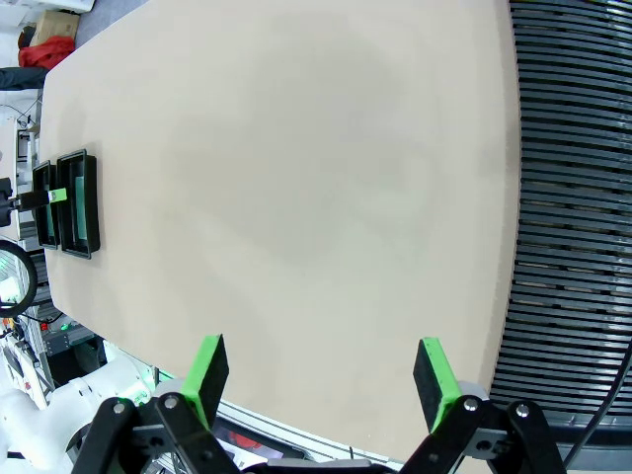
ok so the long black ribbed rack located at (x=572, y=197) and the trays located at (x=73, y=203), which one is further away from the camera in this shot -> the trays
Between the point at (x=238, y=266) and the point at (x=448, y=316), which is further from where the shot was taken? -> the point at (x=238, y=266)
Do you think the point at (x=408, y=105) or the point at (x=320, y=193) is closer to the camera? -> the point at (x=408, y=105)
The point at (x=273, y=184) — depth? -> approx. 36.1 cm
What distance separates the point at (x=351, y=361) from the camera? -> approx. 35.3 cm
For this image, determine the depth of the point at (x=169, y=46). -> approx. 40.5 cm
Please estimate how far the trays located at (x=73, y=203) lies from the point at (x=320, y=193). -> approx. 54.1 cm
